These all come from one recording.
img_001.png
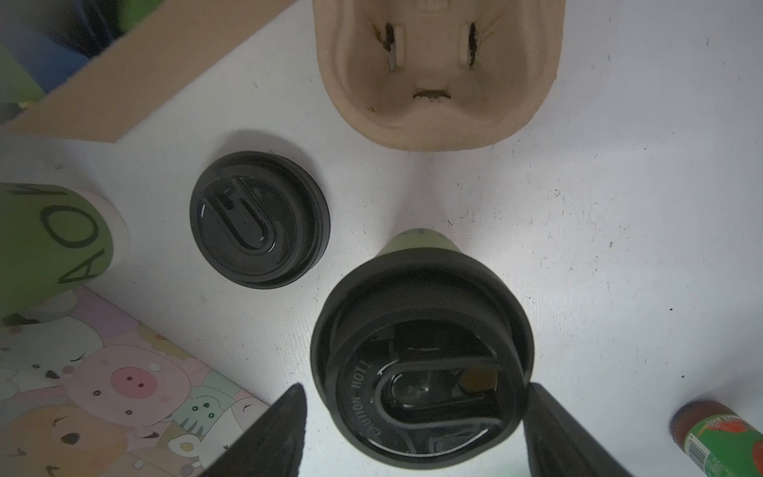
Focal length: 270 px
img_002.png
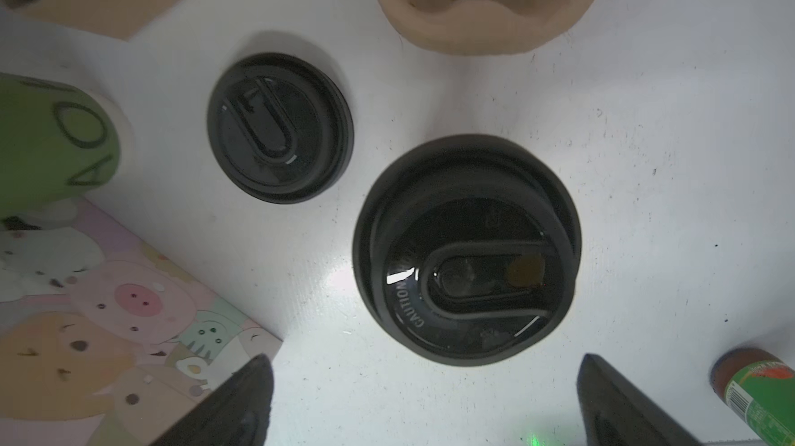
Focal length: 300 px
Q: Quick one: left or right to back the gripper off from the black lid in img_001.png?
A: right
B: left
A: A
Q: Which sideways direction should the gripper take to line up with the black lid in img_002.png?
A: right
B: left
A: B
